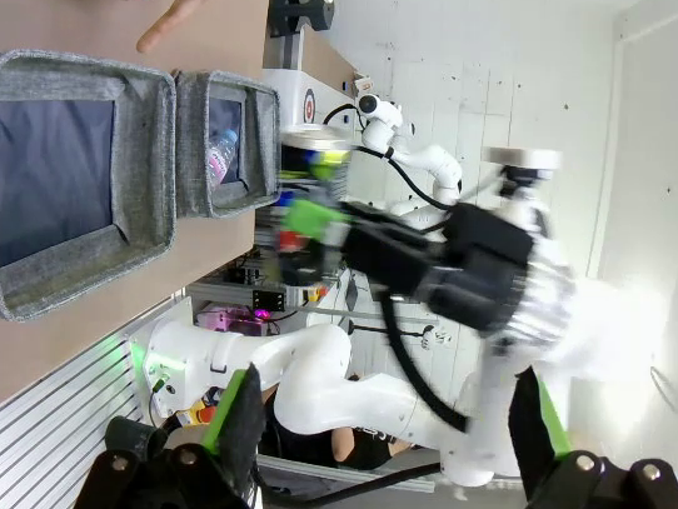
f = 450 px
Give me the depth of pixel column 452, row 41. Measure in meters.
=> It's about 3.041 m away.
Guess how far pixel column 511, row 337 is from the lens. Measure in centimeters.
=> Pixel column 511, row 337 sits about 32.9 cm away.
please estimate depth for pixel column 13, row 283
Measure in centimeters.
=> The depth is 36.8 cm.
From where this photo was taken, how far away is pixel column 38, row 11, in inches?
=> That's 13.4 in.
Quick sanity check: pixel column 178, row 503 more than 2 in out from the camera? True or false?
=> True.
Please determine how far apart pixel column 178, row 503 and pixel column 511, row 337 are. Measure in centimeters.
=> Roughly 29.4 cm in a straight line.
